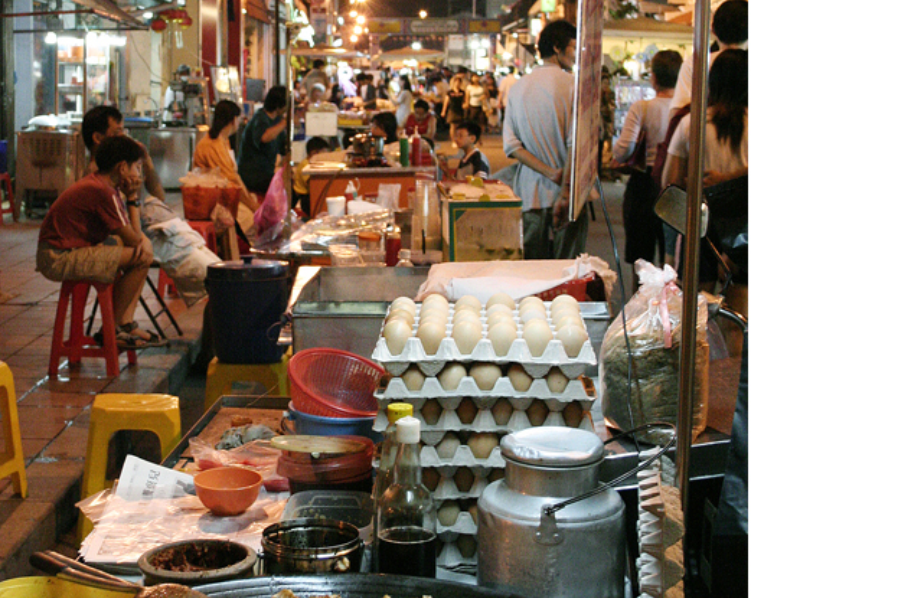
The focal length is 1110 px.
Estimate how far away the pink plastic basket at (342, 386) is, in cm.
380.5
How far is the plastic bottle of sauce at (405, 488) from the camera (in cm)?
250.4
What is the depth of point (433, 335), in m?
2.77
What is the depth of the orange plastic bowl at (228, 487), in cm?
307.8
